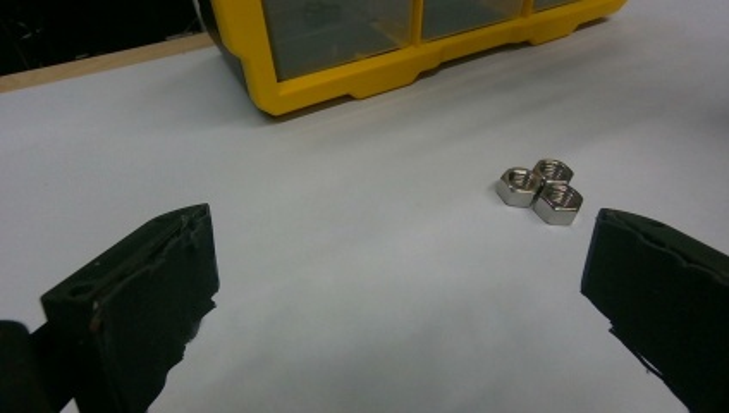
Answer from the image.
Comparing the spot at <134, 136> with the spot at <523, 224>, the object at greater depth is the spot at <134, 136>.
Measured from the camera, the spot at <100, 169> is 24.1 centimetres away.
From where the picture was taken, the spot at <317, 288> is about 17.8 centimetres away.
